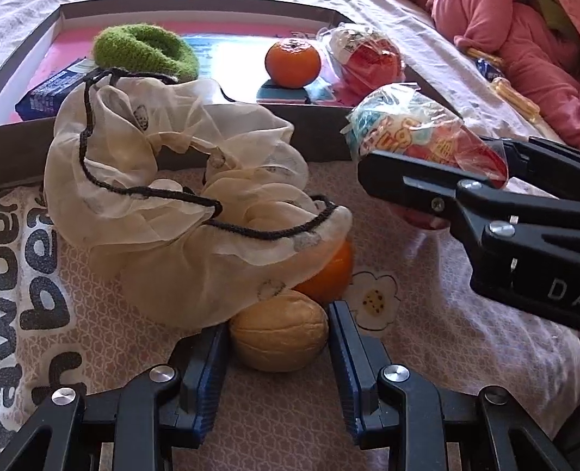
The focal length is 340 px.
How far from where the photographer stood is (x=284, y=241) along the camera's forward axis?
9.0 centimetres

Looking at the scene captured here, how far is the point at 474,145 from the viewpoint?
0.398 feet

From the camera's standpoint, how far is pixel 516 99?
39.3 centimetres

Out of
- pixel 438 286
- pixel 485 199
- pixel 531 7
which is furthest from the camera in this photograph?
pixel 531 7

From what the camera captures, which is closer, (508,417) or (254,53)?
(508,417)

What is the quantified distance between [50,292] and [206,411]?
7.9cm

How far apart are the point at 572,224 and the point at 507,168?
0.055 meters

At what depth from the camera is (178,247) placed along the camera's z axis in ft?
0.290

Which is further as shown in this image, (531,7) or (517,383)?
(531,7)

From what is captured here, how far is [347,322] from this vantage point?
0.103 m

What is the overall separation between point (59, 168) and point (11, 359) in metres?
0.073

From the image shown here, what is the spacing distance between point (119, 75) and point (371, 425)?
0.457 ft

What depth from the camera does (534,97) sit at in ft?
1.527

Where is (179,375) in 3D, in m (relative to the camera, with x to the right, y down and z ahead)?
(-0.028, 0.036, 0.078)

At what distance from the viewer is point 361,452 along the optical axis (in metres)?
0.101

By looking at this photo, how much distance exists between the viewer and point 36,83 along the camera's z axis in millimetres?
172

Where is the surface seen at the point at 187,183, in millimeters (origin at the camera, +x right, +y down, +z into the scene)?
(-49, -24, 153)

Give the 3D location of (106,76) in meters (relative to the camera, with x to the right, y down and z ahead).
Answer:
(-0.068, -0.058, 0.101)

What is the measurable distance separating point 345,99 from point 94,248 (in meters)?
0.200

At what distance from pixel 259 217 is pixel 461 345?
117 mm

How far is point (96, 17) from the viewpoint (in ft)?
0.768

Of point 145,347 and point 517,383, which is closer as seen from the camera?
point 145,347

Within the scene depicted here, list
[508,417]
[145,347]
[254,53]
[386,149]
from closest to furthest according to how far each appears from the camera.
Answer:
[508,417], [145,347], [386,149], [254,53]
